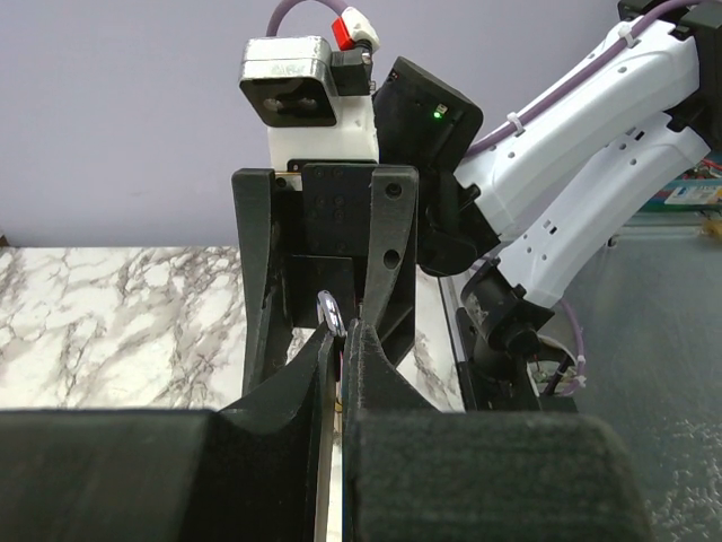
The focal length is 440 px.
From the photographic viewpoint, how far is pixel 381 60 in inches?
23.26

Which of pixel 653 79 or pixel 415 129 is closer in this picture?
pixel 415 129

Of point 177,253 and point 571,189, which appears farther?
point 177,253

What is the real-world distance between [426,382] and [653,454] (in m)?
0.251

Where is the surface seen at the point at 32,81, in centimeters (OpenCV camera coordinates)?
(-45.8, -26.8, 60.1)

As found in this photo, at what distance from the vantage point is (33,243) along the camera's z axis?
2.572 ft

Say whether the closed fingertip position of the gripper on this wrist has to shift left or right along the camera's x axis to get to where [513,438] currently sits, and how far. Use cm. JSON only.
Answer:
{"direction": "right", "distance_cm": 1.8}

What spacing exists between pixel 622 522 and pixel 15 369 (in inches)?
27.33

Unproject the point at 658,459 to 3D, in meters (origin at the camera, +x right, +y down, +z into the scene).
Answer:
(0.310, 0.192, 0.462)

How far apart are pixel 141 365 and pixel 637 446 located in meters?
0.586

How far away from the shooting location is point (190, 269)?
0.691 m

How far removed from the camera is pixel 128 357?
561mm

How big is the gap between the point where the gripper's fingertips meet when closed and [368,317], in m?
0.062

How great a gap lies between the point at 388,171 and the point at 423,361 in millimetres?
385

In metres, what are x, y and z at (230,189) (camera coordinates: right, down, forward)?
(-0.217, -0.142, 0.714)

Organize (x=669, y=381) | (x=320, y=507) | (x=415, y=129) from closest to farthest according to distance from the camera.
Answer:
(x=320, y=507), (x=415, y=129), (x=669, y=381)

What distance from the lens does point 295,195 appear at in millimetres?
241

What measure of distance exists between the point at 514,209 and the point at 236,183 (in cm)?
21.7

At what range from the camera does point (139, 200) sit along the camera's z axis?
0.726 meters

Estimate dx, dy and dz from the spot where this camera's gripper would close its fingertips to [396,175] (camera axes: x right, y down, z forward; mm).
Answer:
(22, -67, 62)

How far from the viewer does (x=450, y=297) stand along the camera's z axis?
0.649 m

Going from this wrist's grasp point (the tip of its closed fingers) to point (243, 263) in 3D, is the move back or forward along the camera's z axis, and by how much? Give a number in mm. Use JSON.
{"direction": "forward", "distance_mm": 76}

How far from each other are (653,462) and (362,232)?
43.4cm

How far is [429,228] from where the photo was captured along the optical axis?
12.90 inches

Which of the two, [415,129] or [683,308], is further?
[683,308]

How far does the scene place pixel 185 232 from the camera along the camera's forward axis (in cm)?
76.8

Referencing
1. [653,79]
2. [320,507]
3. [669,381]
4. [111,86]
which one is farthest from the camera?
[111,86]
